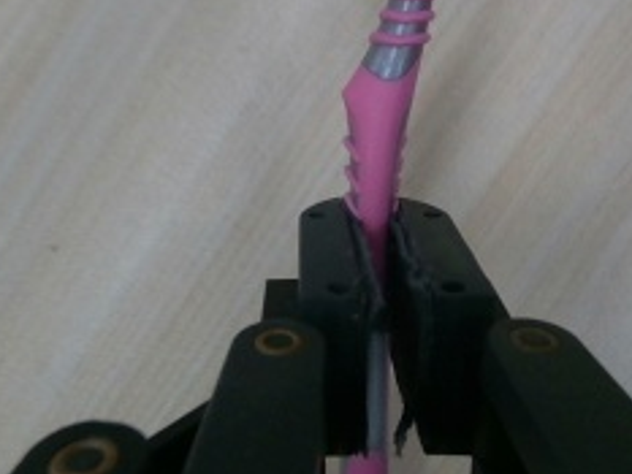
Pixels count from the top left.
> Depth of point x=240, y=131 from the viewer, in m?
Depth: 0.136 metres.
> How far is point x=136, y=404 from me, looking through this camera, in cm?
The camera is 14.4 centimetres from point x=136, y=404.
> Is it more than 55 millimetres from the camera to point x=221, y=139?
yes
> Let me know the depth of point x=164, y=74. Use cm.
It's roughly 13.6 centimetres from the lens.
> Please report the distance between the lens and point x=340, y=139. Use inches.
It's about 5.2 inches away.
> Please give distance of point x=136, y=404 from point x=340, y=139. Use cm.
Straight line: 8.0 centimetres.
